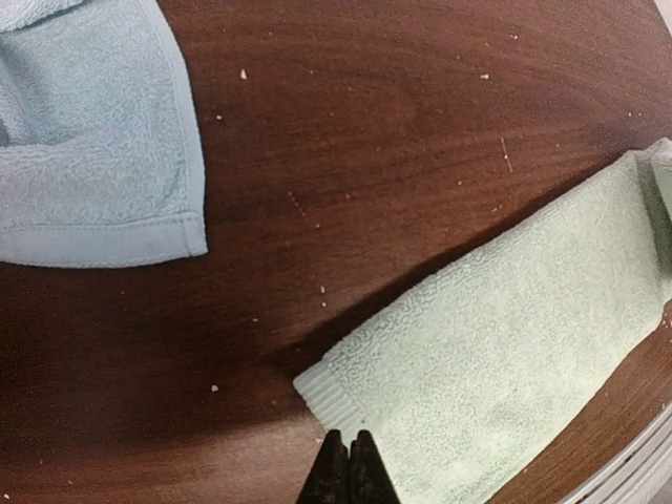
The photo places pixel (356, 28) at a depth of 14.0 cm.
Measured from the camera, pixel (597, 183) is 17.5 cm away.
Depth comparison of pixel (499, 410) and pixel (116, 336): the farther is pixel (499, 410).
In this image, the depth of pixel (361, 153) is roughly 14.1 cm.
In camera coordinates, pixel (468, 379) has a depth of 14.8 cm.
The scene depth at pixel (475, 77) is 15.8 cm.
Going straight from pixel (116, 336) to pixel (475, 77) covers 20.4 cm.
